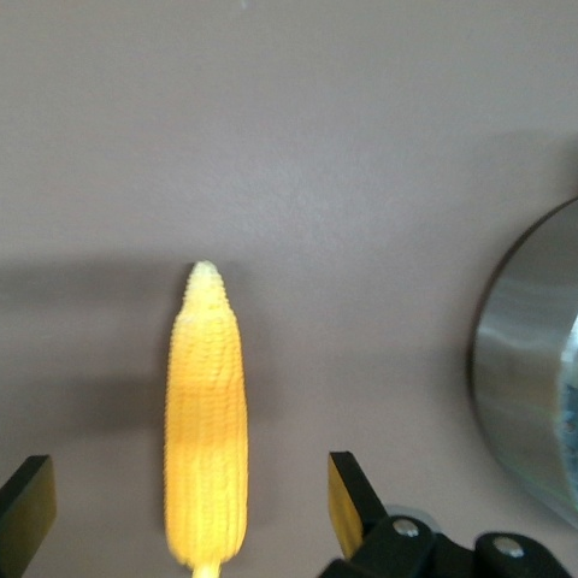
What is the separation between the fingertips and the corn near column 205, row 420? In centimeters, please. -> about 8.5 cm
